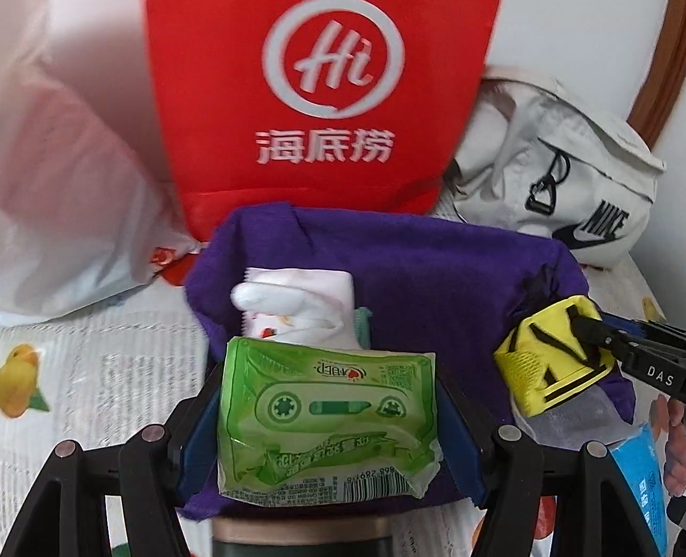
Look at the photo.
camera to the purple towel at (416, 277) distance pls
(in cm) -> About 27.0 cm.
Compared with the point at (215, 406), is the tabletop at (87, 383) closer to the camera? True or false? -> False.
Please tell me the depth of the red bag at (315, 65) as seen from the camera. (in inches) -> About 6.5 in.
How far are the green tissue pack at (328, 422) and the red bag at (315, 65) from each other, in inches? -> About 7.4 in.
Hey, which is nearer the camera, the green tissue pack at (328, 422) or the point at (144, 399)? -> The green tissue pack at (328, 422).
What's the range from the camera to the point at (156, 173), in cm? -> About 22.2 cm.
